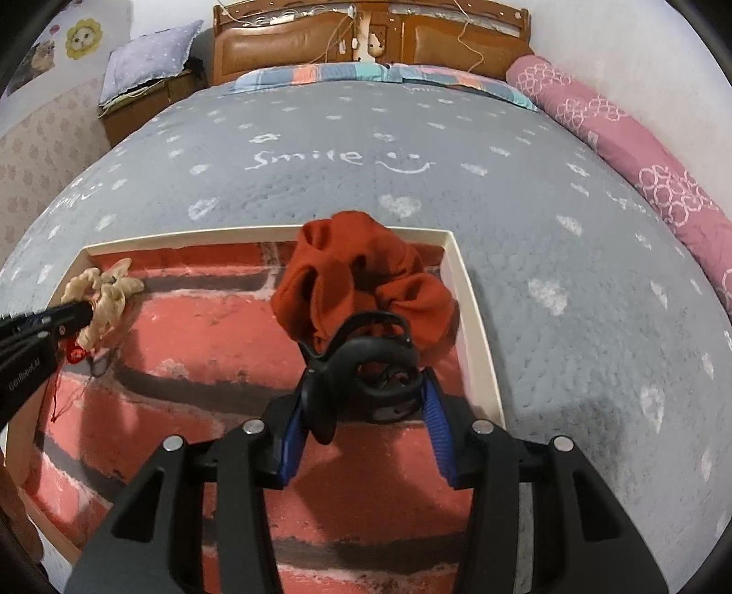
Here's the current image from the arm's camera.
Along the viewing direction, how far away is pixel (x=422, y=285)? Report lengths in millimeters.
around 132 millimeters
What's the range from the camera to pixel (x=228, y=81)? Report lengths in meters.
around 1.023 meters
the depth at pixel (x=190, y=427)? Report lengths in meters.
around 0.118 meters
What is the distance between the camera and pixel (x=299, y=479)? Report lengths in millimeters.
around 109 millimeters
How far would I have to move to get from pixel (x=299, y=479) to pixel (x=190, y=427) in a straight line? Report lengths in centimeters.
around 6.5 centimeters
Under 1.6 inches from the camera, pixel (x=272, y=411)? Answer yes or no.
no
